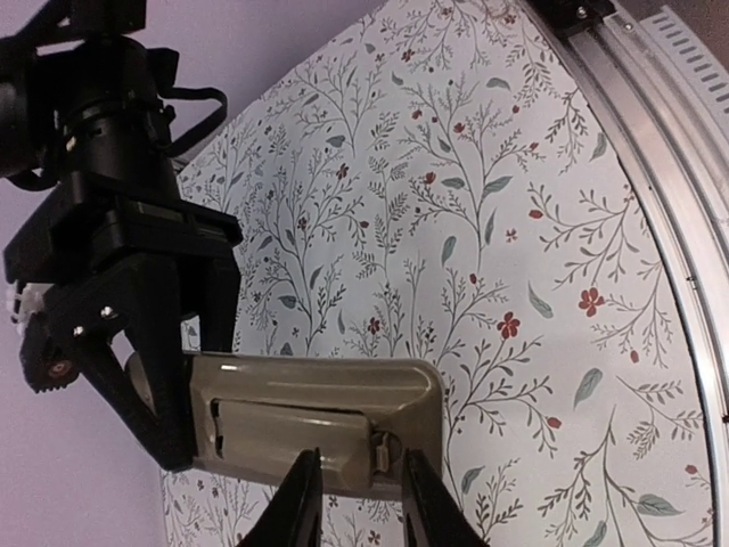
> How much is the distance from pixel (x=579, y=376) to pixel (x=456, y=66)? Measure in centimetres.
31.7 centimetres
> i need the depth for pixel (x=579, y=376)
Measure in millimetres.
227 millimetres
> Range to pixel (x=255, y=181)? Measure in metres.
0.538 metres
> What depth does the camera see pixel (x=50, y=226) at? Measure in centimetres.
9.9 centimetres
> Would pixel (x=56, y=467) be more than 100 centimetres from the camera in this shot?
nope
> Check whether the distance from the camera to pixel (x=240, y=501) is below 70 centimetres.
yep
